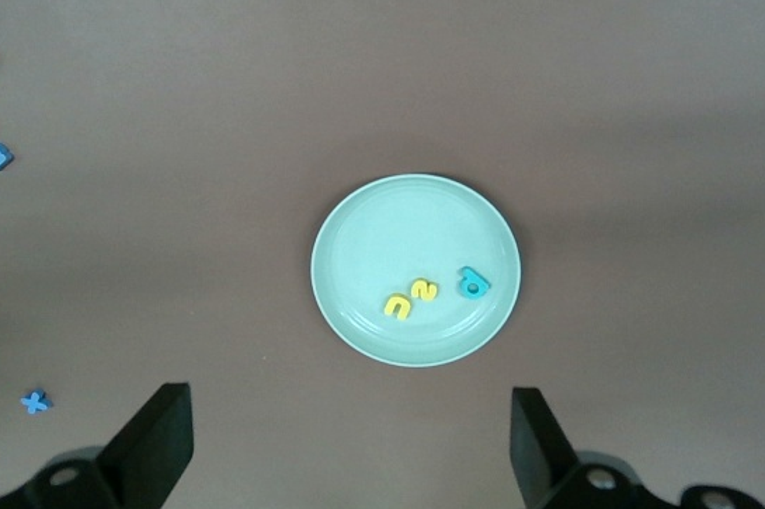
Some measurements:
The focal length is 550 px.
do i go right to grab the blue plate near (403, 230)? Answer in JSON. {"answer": true}
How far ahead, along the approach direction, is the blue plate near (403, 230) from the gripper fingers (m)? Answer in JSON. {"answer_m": 0.36}
